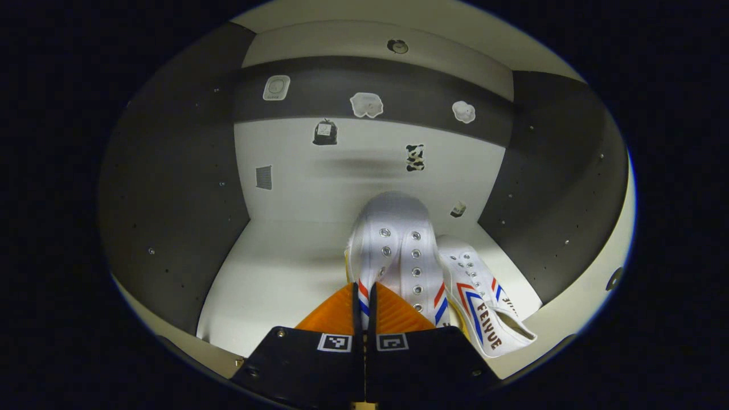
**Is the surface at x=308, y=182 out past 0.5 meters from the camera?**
Nope

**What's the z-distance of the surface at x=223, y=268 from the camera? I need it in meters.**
0.191 meters

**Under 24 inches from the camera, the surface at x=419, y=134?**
Yep

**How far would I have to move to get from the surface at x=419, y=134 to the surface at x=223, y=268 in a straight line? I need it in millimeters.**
378 millimeters

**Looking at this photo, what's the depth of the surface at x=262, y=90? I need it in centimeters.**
18.8 centimeters

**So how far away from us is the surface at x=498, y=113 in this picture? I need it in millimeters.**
229 millimeters

